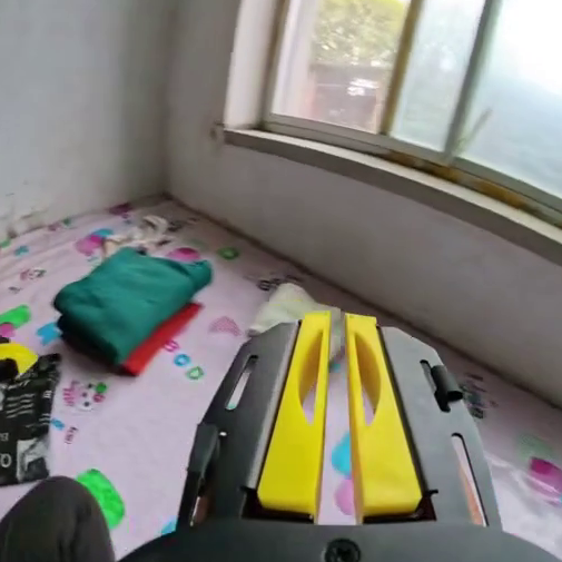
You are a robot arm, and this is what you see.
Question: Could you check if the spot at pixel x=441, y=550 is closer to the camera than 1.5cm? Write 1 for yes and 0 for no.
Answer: 0

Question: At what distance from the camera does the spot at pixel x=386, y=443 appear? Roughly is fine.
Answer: 6cm.

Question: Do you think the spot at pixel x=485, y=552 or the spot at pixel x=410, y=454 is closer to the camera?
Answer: The spot at pixel x=485, y=552.

